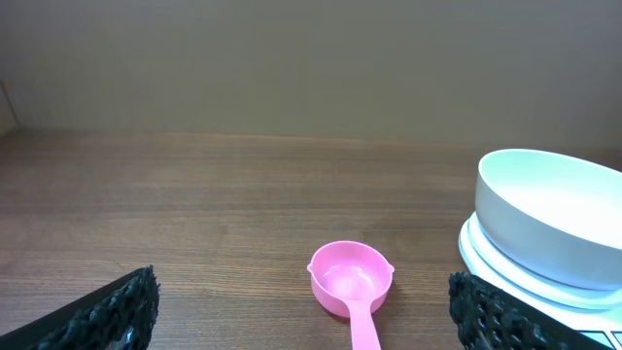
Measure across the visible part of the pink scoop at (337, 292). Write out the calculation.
Real span ≈ 6.0 cm
Edges: (312, 288), (383, 300)
Apparent span = √((383 − 312)² + (300 − 288)²) = 72 px
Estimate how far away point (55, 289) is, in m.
0.289
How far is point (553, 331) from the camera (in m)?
0.062
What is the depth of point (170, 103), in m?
0.584
